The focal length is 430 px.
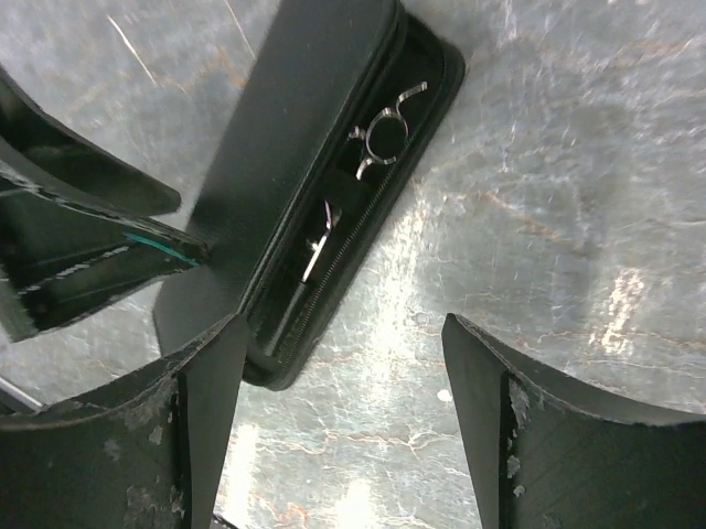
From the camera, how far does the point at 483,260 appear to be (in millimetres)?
208

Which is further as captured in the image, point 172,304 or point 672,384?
point 172,304

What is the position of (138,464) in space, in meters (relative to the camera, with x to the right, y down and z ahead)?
(-0.036, 0.034, 0.073)

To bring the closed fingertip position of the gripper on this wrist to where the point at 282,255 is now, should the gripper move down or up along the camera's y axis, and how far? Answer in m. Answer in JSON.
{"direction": "up", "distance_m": 0.026}

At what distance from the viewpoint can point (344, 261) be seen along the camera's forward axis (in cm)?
22.8

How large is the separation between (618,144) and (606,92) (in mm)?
23

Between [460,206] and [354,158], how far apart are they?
59mm

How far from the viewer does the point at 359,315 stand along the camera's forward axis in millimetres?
241

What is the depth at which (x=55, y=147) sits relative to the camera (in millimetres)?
213

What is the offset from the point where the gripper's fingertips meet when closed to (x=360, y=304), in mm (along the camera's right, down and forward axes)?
(7, 1, 91)

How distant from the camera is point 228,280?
0.709 feet

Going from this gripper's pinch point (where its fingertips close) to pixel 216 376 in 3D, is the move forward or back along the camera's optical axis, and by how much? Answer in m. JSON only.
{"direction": "back", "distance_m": 0.034}

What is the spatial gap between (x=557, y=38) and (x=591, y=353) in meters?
0.139

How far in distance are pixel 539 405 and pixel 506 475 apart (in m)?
0.026

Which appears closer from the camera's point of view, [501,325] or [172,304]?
[501,325]

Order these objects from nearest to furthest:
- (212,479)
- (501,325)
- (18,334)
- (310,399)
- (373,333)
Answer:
1. (212,479)
2. (18,334)
3. (501,325)
4. (373,333)
5. (310,399)

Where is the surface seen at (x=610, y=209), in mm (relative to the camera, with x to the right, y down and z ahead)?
(111, -24, 183)

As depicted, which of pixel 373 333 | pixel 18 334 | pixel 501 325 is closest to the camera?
pixel 18 334

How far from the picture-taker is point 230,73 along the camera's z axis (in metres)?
0.265

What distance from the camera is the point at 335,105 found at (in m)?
0.190

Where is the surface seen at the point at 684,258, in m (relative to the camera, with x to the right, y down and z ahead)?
(0.135, -0.003, 0.173)

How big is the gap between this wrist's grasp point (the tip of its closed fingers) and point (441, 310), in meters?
0.085

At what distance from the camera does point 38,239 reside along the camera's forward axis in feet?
0.557

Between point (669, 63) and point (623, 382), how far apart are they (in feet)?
0.436

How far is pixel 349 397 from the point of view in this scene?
0.817ft

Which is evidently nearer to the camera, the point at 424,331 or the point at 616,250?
the point at 616,250

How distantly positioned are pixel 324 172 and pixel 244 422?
182 millimetres
